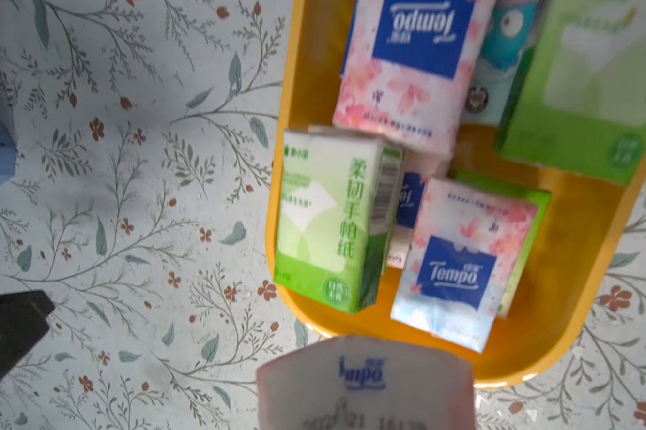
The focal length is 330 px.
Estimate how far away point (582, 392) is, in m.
0.219
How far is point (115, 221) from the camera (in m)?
0.296
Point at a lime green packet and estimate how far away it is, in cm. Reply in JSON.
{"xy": [602, 72], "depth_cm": 11.5}
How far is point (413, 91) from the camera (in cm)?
12.9
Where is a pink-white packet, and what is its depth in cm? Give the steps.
Location: (421, 20)
Endpoints: (351, 33), (473, 68)
Apparent span = √((473 - 351)² + (68 - 33)²) = 127 px
True span ≈ 5.0 cm
Distance from the camera = focal length · true span / apparent span = 330 · 5.0 / 127 = 13.0 cm
